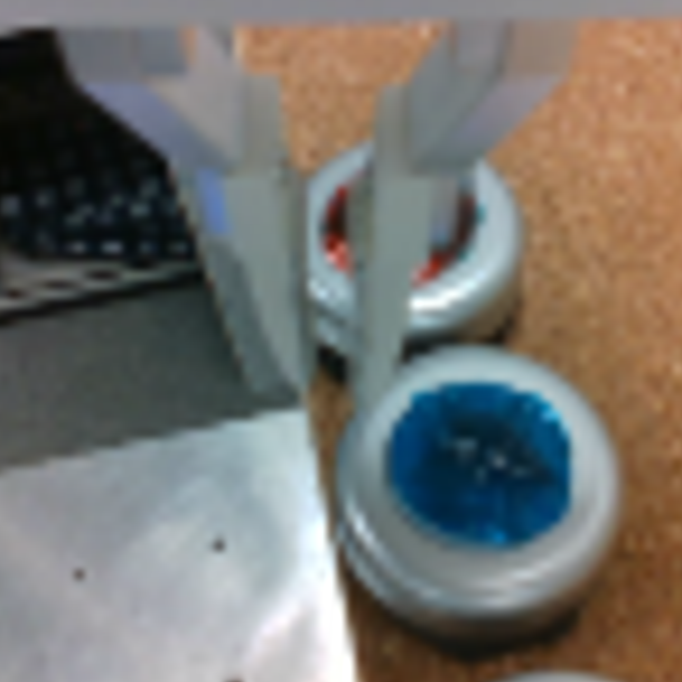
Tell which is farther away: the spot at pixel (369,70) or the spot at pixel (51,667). The spot at pixel (51,667).
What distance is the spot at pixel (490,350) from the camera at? 24.4cm.
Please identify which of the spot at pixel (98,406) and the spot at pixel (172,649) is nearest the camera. The spot at pixel (172,649).
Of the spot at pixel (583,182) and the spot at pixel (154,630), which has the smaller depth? The spot at pixel (583,182).
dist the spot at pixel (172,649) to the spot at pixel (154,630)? 1.9cm.
